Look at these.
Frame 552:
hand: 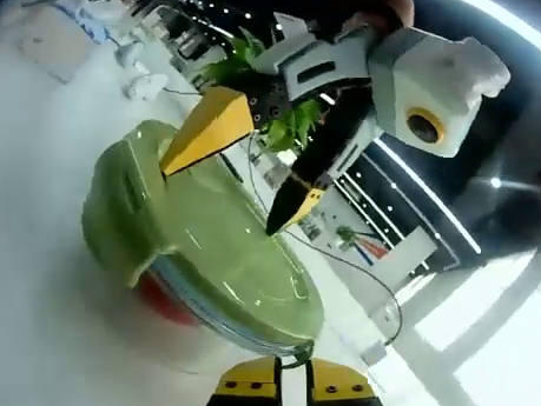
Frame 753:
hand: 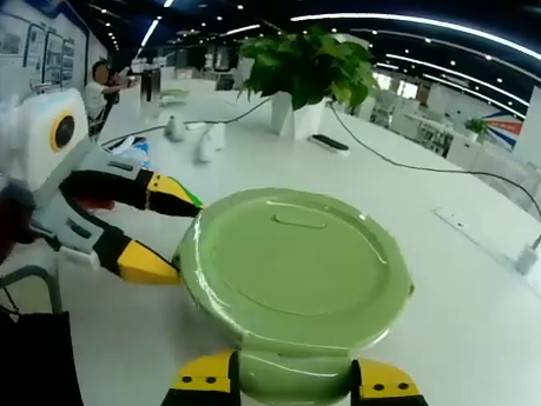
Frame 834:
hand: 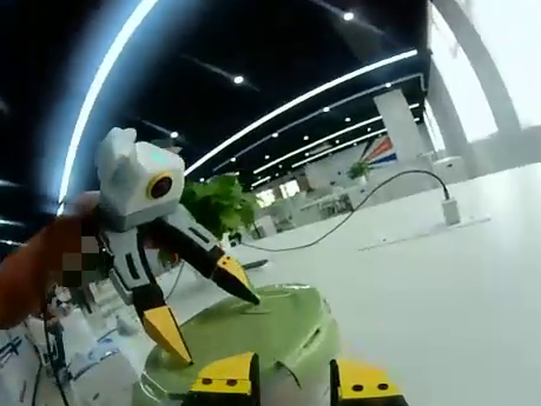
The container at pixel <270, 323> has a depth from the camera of 6.9 in.
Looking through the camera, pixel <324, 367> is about 4.9 in away.
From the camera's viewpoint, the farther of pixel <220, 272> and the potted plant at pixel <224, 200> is the potted plant at pixel <224, 200>.
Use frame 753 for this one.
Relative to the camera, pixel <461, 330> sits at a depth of 7.2 in.
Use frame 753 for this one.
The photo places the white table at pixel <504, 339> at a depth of 6.3 in.
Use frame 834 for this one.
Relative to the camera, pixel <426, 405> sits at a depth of 3.8 in.
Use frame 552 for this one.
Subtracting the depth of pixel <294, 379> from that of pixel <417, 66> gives -3.5 in.
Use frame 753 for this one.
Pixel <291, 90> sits 21.8 in from the camera.
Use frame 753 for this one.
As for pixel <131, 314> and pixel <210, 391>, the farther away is pixel <131, 314>.
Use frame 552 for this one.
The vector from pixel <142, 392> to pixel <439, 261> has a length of 243.0 in.
